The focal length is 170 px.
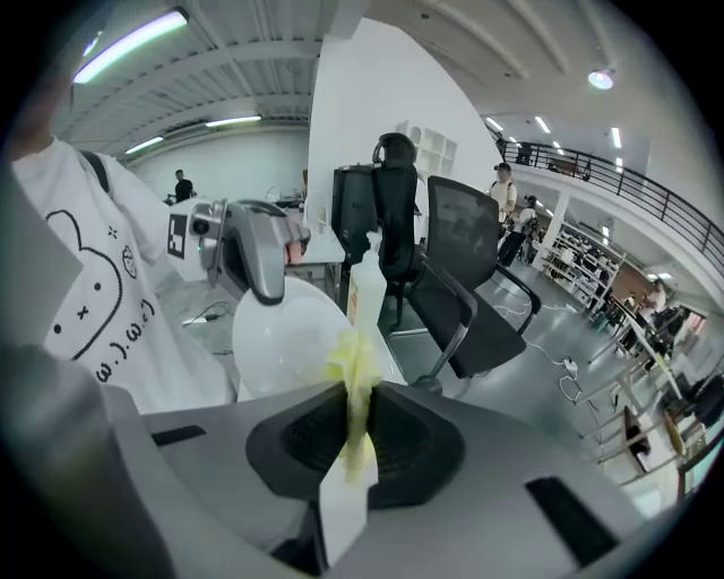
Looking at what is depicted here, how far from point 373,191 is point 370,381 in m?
1.183

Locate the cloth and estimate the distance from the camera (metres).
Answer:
(353, 365), 0.096 metres

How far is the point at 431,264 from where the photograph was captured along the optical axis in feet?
2.003

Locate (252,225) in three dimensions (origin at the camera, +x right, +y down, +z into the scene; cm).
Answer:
(-9.2, -5.9, 12.3)

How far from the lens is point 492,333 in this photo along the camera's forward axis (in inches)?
25.63

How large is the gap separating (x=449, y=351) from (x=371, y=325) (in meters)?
0.301

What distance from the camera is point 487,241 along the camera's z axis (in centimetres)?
74.8

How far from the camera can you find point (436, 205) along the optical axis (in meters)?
0.647

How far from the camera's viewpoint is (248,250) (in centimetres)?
12.2

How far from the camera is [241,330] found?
0.103 metres

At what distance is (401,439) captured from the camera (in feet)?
0.220

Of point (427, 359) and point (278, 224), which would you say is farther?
point (427, 359)

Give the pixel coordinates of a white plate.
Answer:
(287, 338)

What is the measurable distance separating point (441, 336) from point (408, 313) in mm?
815

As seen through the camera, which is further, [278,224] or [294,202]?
[294,202]

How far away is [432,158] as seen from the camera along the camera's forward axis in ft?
6.813

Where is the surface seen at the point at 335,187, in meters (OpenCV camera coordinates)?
(-0.260, -1.058, 1.488)

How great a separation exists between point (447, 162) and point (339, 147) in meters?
1.865

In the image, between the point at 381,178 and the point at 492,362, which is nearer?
the point at 492,362
